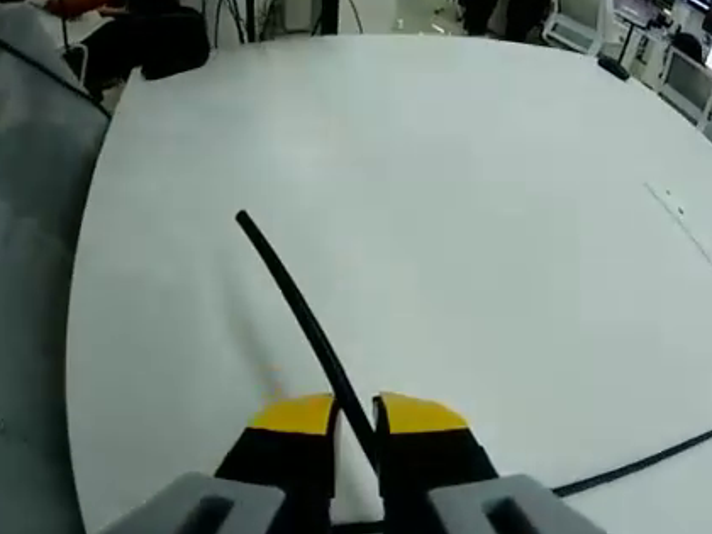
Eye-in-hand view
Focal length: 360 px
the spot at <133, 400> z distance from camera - 6.1 inches
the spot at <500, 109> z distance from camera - 14.9 inches
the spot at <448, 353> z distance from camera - 7.4 inches
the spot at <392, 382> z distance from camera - 7.0 inches
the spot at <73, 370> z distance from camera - 6.1 inches
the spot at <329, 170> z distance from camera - 10.9 inches
